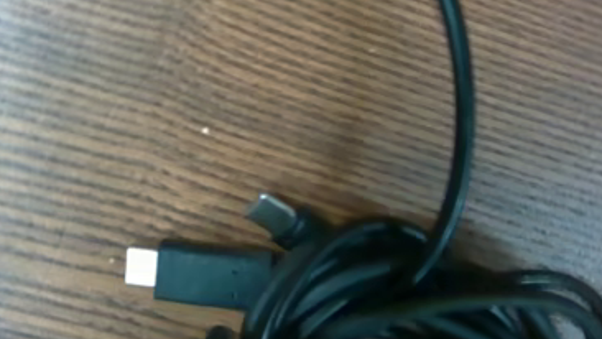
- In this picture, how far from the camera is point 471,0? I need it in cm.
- 11.3 cm.
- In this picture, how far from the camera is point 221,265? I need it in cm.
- 10.7 cm.
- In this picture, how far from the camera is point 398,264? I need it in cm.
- 10.5 cm.
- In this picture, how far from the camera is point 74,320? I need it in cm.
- 10.8 cm.
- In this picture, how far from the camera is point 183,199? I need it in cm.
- 10.8 cm.
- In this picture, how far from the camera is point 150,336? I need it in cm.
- 11.1 cm.
